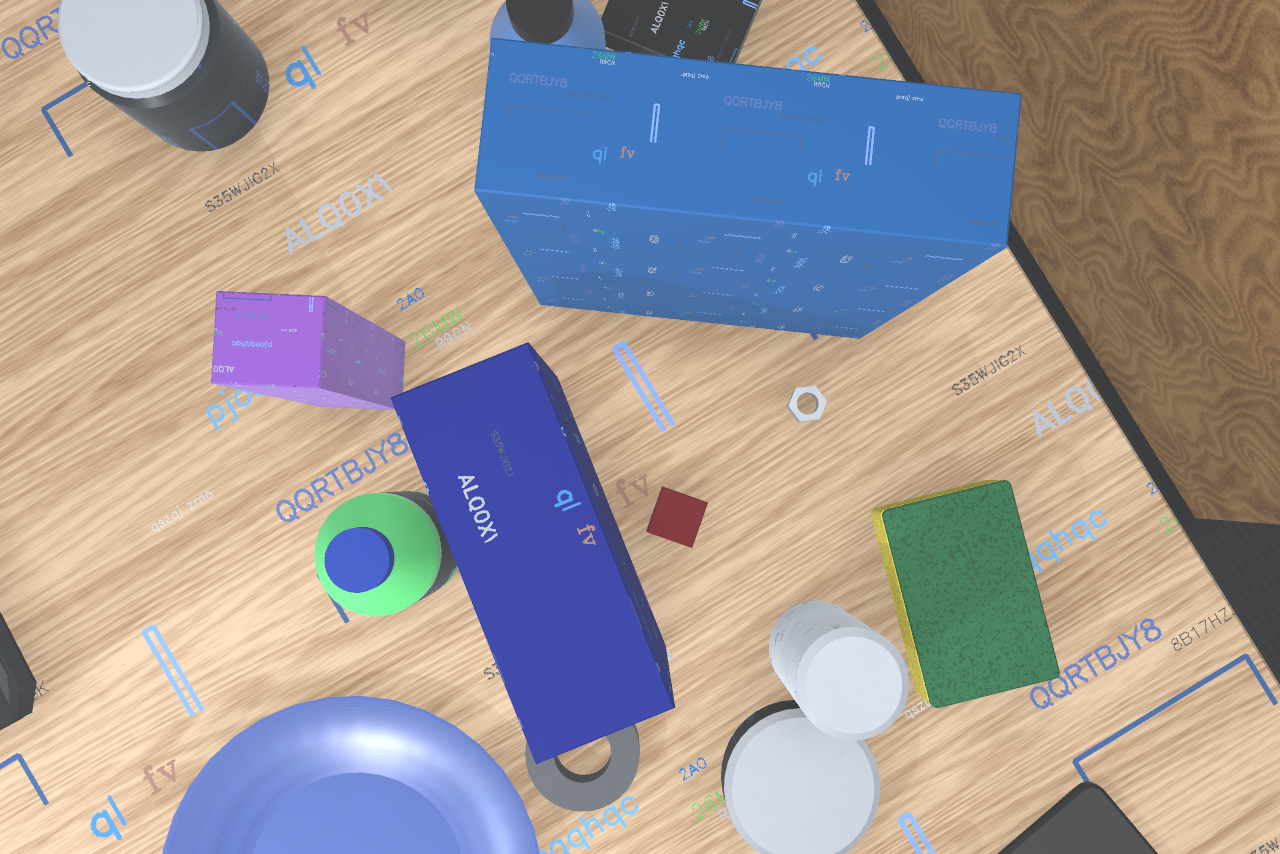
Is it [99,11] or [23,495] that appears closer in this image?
[99,11]

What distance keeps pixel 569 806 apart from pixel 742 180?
404mm

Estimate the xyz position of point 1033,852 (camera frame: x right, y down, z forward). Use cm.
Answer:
(22.1, 23.8, 71.6)

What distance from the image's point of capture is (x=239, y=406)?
733mm

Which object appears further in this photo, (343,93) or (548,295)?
(343,93)

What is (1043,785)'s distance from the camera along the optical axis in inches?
28.56

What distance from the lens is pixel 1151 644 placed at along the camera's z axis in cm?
72.8

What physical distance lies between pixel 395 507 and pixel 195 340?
0.640ft

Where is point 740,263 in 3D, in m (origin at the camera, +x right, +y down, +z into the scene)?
(0.042, -0.068, 0.528)

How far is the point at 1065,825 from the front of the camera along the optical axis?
716 mm

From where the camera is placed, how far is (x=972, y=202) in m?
0.44

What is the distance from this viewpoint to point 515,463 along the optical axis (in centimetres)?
53.6

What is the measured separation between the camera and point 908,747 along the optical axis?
726 millimetres

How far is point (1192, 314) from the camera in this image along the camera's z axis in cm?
124.2

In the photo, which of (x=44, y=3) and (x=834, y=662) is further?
(x=44, y=3)

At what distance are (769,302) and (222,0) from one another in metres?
0.38

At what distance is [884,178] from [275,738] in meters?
0.47
